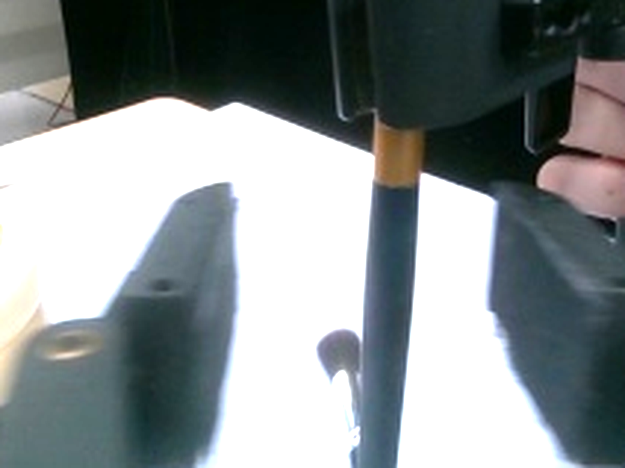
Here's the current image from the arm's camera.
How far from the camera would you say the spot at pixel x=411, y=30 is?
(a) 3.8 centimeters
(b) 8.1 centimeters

b

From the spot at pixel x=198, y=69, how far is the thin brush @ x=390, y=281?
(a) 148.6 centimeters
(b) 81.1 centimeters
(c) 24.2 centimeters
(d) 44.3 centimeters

a

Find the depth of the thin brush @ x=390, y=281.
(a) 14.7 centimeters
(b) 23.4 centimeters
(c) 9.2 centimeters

c

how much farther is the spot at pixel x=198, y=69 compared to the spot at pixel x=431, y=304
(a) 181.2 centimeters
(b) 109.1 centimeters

b

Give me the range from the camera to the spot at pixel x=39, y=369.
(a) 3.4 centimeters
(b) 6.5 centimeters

b

